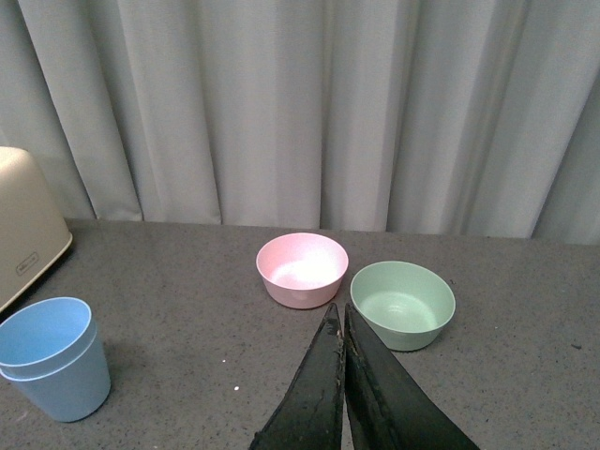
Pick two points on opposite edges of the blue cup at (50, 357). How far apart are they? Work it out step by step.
Physical span ≈ 11.2 cm
Endpoints: (37, 303), (66, 421)
Span in pixels = √((66 - 37)² + (421 - 303)²) = 122 px
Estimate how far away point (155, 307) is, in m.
0.48
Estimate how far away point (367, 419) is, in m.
0.07
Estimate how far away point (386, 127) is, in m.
0.54
